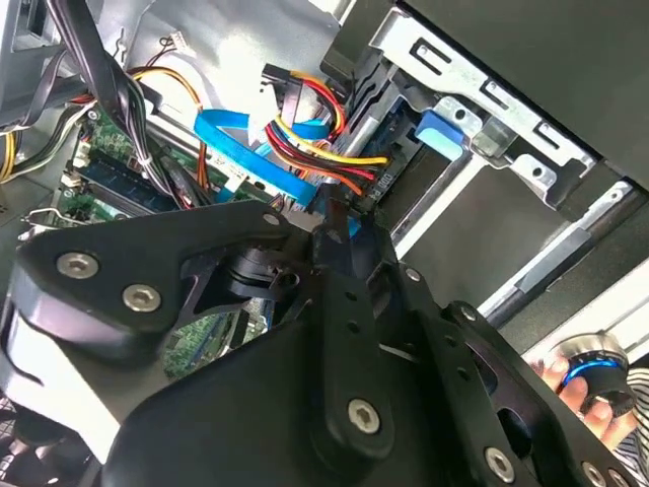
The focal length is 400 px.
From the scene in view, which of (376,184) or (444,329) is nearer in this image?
(444,329)

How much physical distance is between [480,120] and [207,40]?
0.21 metres

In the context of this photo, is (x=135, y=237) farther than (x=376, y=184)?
No

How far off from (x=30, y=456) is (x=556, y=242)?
37.5 cm

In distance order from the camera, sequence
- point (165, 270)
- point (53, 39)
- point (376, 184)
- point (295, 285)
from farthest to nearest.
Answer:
point (53, 39)
point (376, 184)
point (295, 285)
point (165, 270)

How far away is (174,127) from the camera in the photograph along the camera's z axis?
29.4cm

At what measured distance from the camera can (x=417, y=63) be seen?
4.55 inches

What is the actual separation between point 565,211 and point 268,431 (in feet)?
0.41

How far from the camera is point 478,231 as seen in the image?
22.3 cm

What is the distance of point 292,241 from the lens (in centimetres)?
11.4

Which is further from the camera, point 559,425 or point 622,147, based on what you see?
point 622,147

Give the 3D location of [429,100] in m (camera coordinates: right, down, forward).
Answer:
(0.036, -0.047, 0.134)

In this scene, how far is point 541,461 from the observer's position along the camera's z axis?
0.274ft

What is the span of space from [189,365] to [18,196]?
0.707 feet

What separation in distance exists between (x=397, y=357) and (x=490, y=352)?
0.03 metres

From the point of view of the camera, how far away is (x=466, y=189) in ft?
0.87

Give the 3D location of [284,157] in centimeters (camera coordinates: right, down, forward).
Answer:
(-1.4, -3.2, 15.2)

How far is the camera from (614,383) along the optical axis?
35.2cm

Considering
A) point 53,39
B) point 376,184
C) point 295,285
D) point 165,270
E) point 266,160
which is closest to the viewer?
point 165,270

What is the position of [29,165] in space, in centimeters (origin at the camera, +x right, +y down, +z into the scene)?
(-21.6, -5.6, 29.4)

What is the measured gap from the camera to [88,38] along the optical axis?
0.16 meters

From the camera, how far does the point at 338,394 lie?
0.06 m

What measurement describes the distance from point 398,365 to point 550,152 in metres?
0.09
